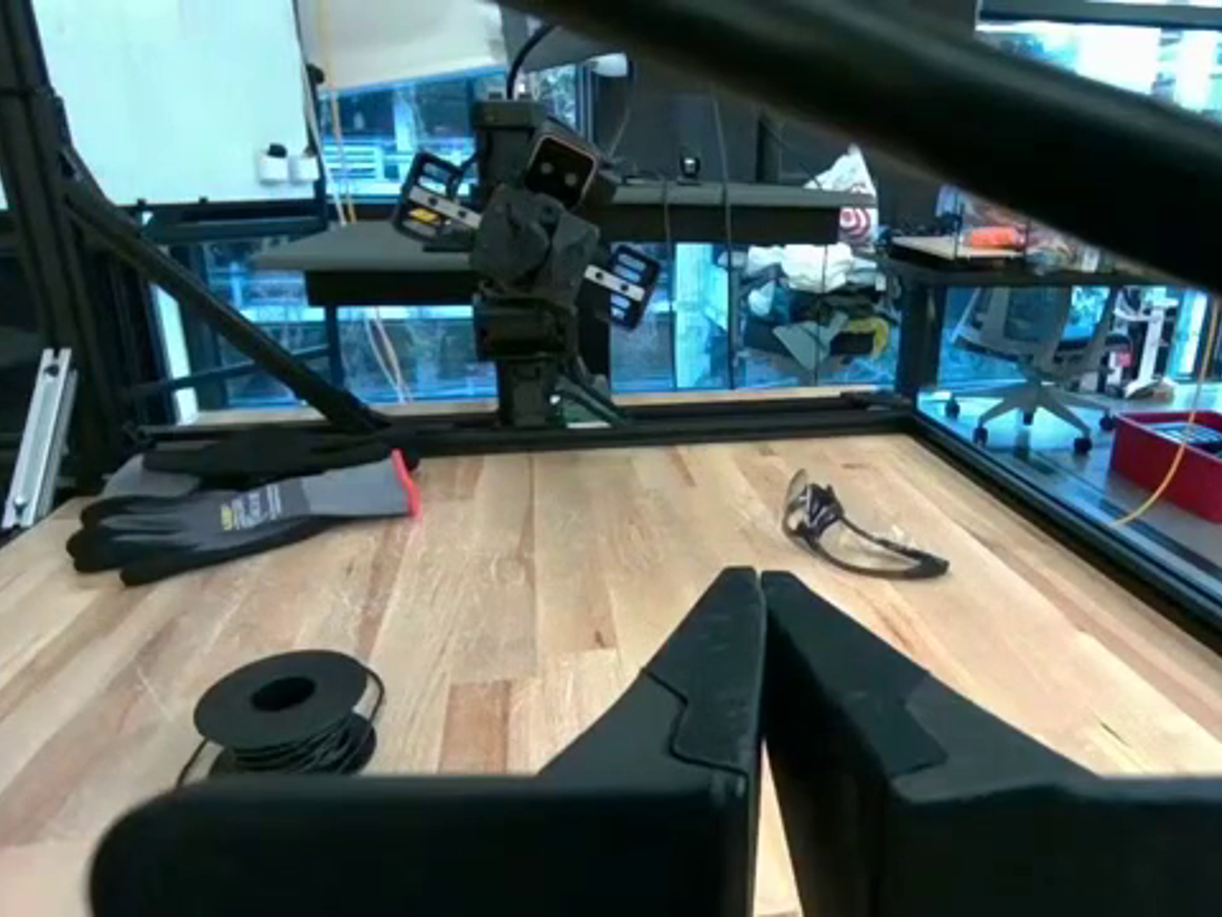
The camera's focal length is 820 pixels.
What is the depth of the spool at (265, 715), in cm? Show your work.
Actual span: about 8.1 cm
Endpoints: (193, 720), (379, 708)
Apparent span = sqrt((379 - 193)^2 + (720 - 708)^2) = 186 px
Distance = focal length * actual span / apparent span = 820 * 8.1 / 186 = 35.7 cm
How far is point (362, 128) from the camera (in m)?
3.157
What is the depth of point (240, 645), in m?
0.444
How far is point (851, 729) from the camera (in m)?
0.065
